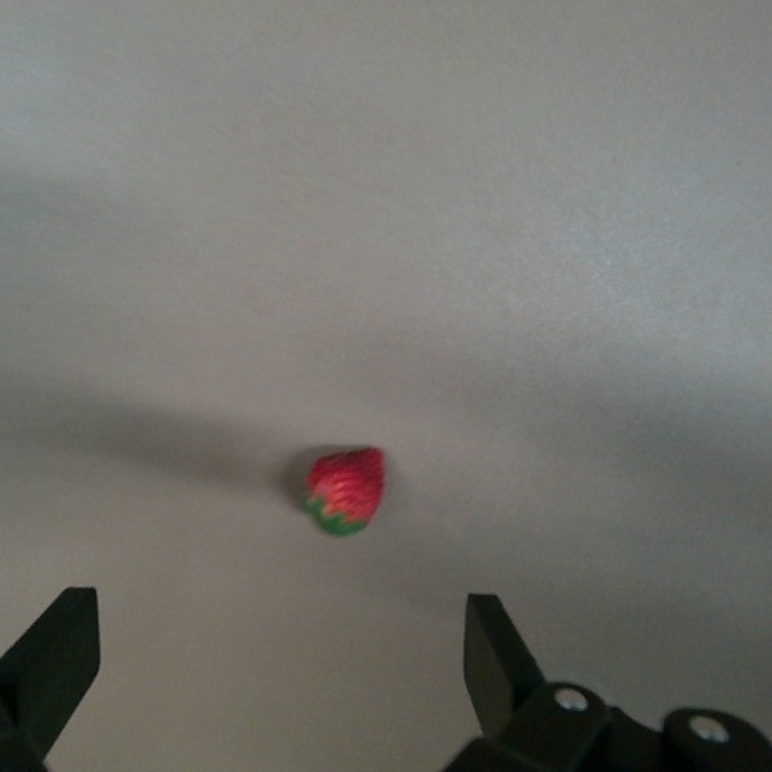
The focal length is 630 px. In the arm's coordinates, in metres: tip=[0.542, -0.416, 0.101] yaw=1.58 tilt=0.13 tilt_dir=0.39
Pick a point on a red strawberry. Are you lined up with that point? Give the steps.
Red strawberry: pixel (343, 481)
Where the gripper would land: (285, 494)
Offset right in the picture ≈ 0.022 m
Offset up in the picture ≈ 0.011 m
Picture right, in the arm's axes = (cos(yaw), sin(yaw)) = (cos(1.58), sin(1.58)) = (-0.009, 1.000)
Picture up, in the arm's axes = (-sin(yaw), cos(yaw)) = (-1.000, -0.009)
Move = offset right × picture right + offset up × picture up = 0.022 × (-0.009, 1.000) + 0.011 × (-1.000, -0.009) = (-0.011, 0.022) m
Goal = tip + move = (0.542, -0.416) + (-0.011, 0.022) = (0.531, -0.394) m
Distance to move = √((-0.011)² + 0.022²) = 0.025 m
Lined up (within 0.02 m)? 0.025 ≥ 0.02, so no
